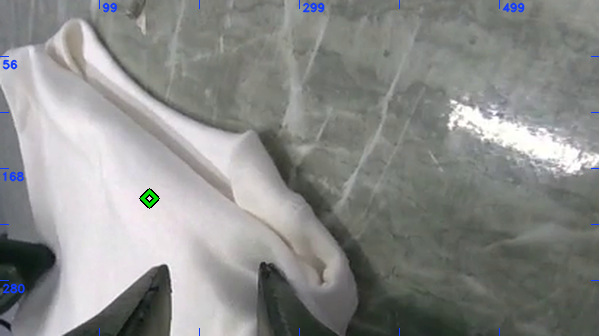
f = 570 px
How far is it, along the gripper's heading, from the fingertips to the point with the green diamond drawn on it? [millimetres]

43

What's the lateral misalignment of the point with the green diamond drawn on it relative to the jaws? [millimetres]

left: 23

